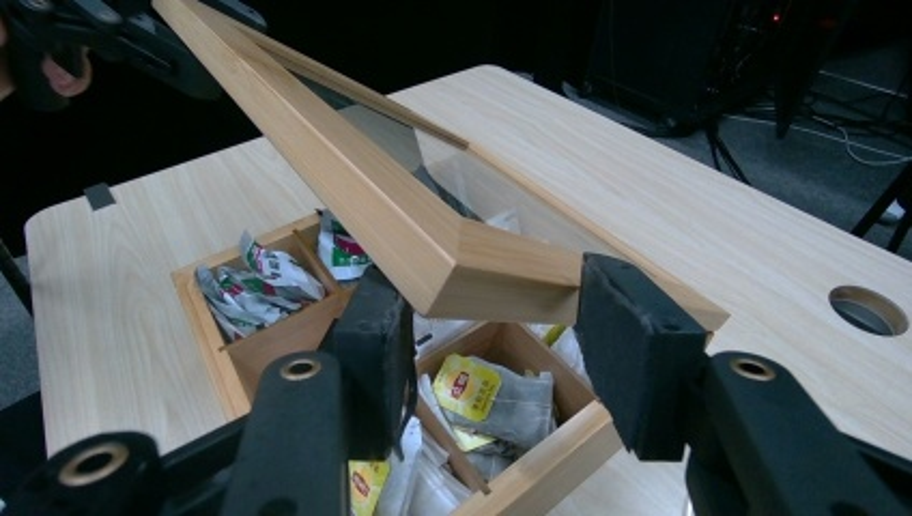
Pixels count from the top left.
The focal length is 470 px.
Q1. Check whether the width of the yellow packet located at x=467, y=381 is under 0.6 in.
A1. no

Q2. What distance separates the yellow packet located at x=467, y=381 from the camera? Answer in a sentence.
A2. The range from the camera to the yellow packet located at x=467, y=381 is 24.5 cm.

